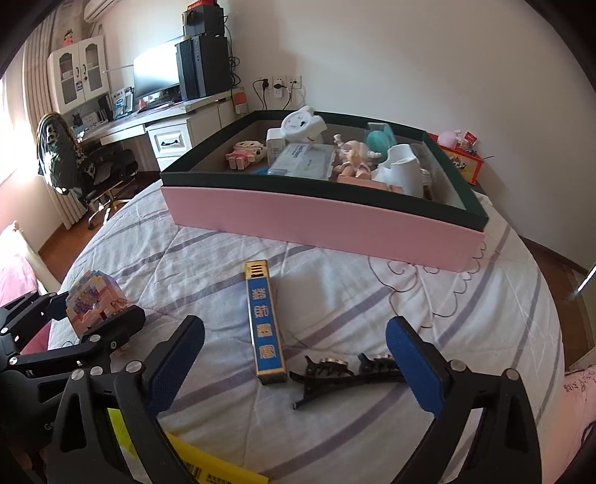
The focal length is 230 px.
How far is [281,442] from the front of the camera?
88 mm

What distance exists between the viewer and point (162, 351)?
7.2cm

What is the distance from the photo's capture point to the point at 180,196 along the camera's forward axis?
0.596 ft

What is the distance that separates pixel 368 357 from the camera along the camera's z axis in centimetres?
12.1

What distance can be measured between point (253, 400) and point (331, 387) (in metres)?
0.04

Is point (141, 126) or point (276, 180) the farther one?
point (141, 126)

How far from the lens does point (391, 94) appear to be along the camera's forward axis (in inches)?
36.78

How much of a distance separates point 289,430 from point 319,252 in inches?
5.06

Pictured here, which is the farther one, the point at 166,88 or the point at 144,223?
the point at 166,88

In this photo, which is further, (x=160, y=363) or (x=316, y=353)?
(x=316, y=353)

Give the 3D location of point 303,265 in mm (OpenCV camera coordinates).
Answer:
(7, 8, 171)

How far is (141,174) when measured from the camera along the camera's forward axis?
1.81 m

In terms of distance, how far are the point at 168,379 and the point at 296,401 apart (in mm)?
67

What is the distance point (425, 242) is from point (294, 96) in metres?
1.31

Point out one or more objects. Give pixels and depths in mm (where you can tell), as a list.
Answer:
- yellow highlighter (209, 465)
- black hair clip (346, 376): 107 mm
- red box (462, 160): 871 mm

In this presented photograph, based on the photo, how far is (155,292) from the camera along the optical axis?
0.499 feet

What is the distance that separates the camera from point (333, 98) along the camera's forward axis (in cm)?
104.8

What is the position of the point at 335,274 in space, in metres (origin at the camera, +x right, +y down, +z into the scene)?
(0.030, 0.014, 0.165)
